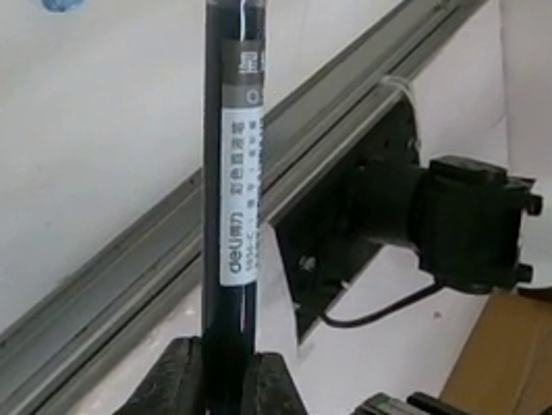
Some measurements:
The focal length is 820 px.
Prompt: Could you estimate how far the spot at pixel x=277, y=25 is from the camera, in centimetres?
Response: Estimated at 54.1 centimetres.

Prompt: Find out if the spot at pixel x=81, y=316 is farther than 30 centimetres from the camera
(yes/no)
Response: yes

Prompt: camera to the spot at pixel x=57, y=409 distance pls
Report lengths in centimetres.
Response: It's 43.1 centimetres away.

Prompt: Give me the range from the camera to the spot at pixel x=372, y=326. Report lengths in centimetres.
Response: The spot at pixel x=372, y=326 sits about 72.2 centimetres away.

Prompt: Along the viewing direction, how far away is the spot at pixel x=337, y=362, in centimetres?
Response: Depth: 68.2 centimetres.

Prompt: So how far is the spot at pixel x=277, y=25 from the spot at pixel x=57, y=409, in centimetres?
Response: It's about 27.8 centimetres.

